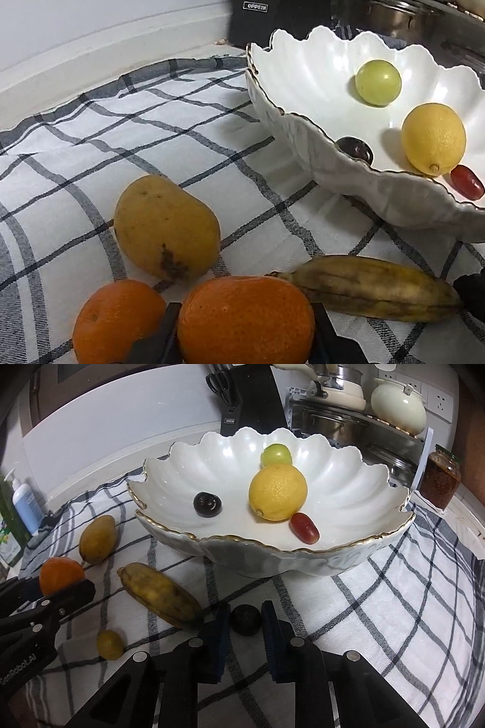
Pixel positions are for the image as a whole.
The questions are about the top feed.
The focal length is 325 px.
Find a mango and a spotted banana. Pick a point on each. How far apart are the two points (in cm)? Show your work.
Mango: pixel (166, 225), depth ≈ 15.0 cm
Spotted banana: pixel (374, 294), depth ≈ 14.3 cm
Difference across the image ≈ 10.4 cm
Depth difference = 15.0 - 14.3 = 0.7 cm
Total distance = sqrt(difference across the image^2 + depth difference^2) = sqrt(10.4^2 + 0.7^2) = 10.4 cm
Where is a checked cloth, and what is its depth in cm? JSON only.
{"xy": [1, 207], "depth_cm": 20.2}
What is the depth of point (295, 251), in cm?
18.5
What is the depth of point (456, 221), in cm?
14.1
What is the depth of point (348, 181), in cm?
16.4
